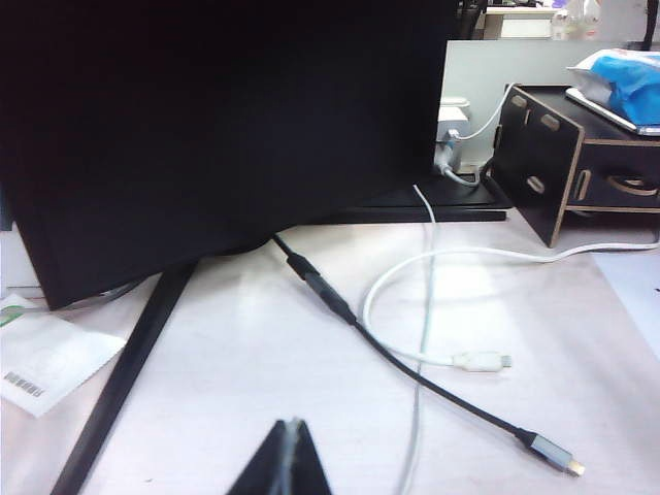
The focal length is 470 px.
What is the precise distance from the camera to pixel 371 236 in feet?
1.59

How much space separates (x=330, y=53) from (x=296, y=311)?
0.657 ft

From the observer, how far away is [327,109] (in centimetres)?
37.1

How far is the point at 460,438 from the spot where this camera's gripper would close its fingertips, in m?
0.21

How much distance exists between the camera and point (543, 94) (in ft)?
1.78

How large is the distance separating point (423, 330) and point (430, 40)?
0.25 m

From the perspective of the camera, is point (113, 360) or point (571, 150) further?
point (571, 150)

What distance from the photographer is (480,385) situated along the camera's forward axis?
0.31m

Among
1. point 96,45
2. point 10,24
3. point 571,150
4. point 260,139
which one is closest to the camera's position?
point 10,24

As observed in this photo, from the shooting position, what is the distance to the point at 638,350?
0.34 metres

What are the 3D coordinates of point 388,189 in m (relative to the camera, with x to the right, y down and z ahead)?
(0.049, -0.059, 0.463)

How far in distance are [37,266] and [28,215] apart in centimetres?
3.4

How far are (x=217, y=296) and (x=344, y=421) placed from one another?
167mm

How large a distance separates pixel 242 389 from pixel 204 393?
0.080 ft

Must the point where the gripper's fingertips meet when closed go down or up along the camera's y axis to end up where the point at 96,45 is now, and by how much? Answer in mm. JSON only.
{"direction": "up", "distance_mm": 147}

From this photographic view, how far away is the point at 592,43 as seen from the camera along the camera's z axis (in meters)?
0.58

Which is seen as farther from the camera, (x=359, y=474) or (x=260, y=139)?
(x=260, y=139)

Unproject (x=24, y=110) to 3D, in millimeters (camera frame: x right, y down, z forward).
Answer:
(-164, -72, 245)

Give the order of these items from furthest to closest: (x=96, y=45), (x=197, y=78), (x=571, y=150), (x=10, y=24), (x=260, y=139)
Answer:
(x=571, y=150), (x=260, y=139), (x=197, y=78), (x=96, y=45), (x=10, y=24)

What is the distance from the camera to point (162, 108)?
11.42 inches

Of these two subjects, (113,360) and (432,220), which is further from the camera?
(432,220)

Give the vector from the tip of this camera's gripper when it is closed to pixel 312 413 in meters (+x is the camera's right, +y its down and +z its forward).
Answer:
(-0.007, 0.064, 0.194)

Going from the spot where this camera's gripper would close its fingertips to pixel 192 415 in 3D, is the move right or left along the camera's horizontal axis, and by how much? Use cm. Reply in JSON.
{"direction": "left", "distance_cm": 8.1}

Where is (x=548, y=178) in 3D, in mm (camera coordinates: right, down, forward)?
(207, -69, 464)

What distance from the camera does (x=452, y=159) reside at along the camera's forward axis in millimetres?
618

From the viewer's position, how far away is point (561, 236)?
1.580 feet

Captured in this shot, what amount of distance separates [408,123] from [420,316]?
182mm
